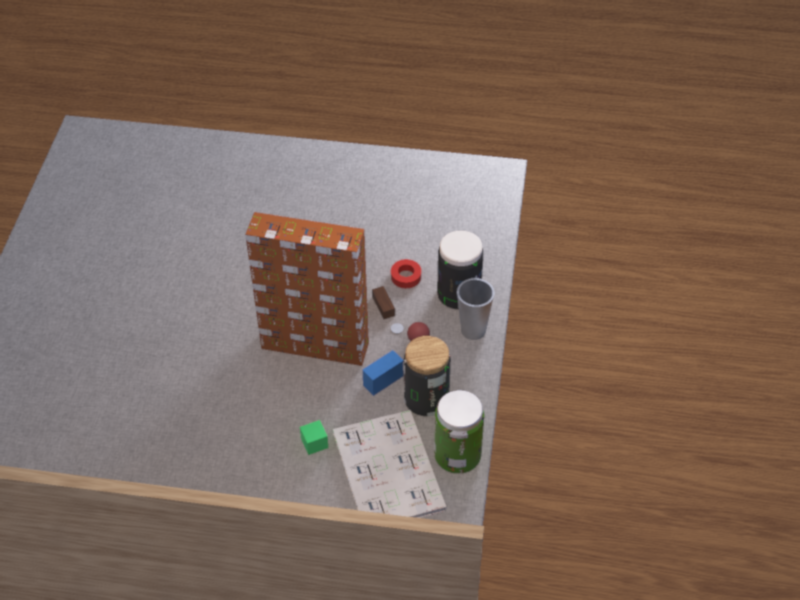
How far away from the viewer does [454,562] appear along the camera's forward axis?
1812mm

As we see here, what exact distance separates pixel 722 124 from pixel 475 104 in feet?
2.56

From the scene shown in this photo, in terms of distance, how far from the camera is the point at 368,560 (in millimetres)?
1844

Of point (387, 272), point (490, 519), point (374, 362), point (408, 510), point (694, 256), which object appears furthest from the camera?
point (694, 256)

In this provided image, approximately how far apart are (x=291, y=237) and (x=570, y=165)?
1.97 m

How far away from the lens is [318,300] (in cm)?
227.7

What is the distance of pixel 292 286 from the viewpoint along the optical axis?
7.425 ft

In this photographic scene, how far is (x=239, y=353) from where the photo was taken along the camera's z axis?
2.42m

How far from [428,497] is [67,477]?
0.64 meters

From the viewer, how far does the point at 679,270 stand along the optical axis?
371.8cm

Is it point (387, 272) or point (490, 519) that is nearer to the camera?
point (387, 272)

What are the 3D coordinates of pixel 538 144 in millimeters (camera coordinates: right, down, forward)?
(430, -483, 4059)

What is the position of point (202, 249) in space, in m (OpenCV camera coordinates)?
(-0.391, -0.100, 2.586)

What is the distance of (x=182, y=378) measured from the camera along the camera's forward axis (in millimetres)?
2381

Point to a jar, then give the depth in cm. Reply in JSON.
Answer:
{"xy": [458, 432], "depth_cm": 215.0}

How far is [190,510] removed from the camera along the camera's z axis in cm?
181.0

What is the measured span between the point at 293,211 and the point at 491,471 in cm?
98.7

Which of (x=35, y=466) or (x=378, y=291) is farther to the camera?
(x=378, y=291)
